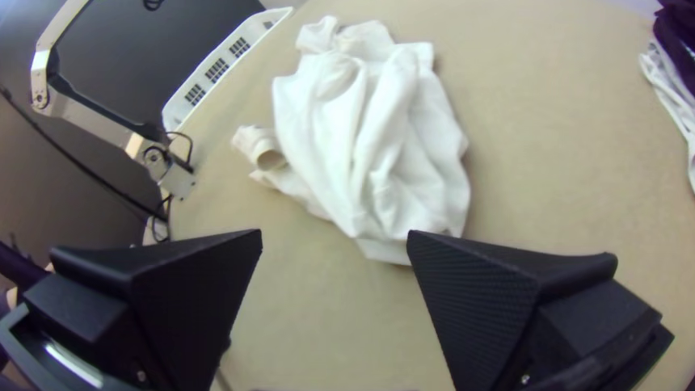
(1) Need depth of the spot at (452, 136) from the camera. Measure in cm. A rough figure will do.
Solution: 23 centimetres.
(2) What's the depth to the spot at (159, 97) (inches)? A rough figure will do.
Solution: 46 inches.
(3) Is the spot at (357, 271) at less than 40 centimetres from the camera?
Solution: Yes.
